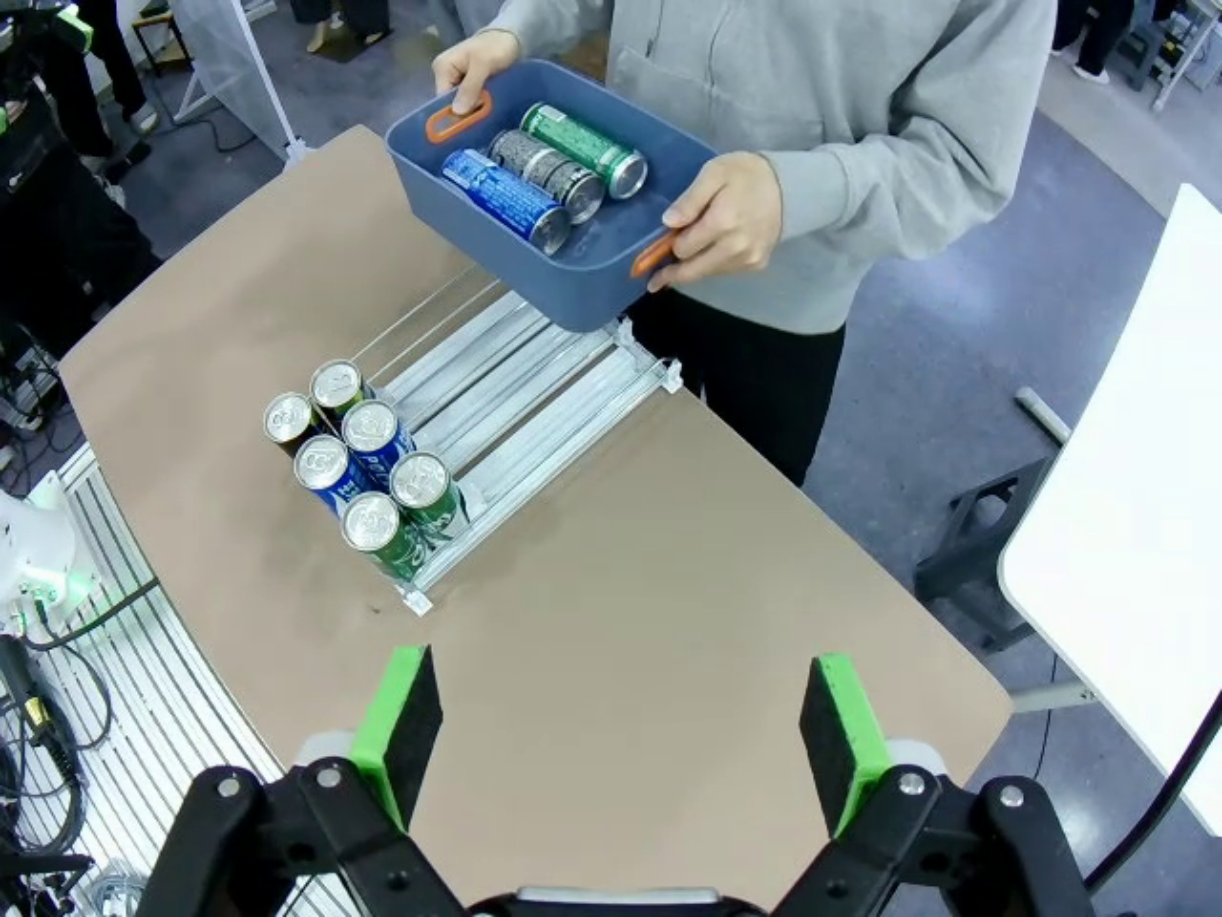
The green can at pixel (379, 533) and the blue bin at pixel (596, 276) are twenty-seven centimetres apart.
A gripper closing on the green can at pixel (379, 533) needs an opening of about four centimetres.
